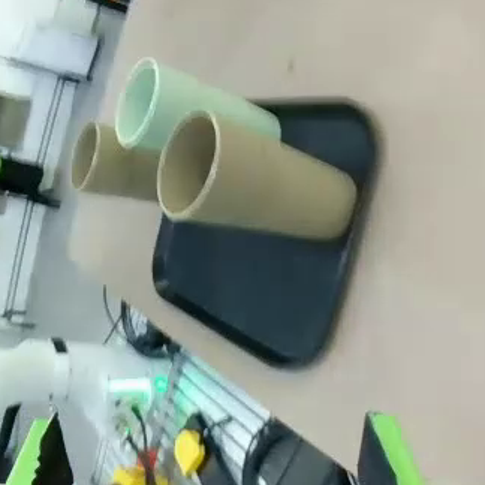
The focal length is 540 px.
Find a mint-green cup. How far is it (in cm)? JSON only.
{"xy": [159, 96], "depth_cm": 47.0}
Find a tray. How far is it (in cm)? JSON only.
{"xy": [262, 289], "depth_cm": 55.9}
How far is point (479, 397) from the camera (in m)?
0.34
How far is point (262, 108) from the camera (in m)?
0.57
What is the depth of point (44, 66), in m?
3.70
